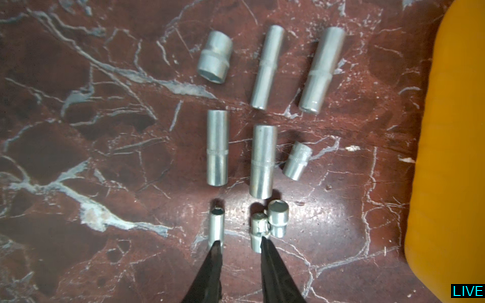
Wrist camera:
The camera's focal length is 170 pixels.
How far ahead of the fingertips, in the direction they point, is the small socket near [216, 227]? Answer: about 2.8 centimetres
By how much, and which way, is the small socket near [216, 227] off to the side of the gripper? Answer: 1.9 centimetres left
